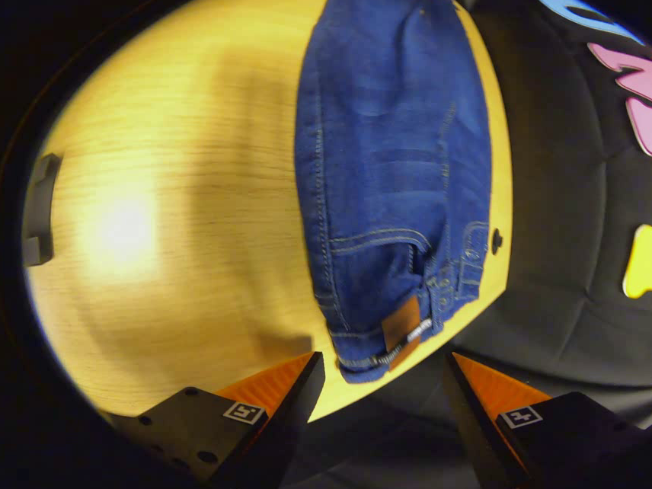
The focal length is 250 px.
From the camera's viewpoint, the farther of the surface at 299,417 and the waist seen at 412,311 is the waist seen at 412,311.
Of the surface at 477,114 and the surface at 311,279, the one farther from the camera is the surface at 477,114.
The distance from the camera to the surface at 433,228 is 17.1 cm.
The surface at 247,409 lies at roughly 7.1 cm from the camera.
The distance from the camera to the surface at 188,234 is 10.5 cm.
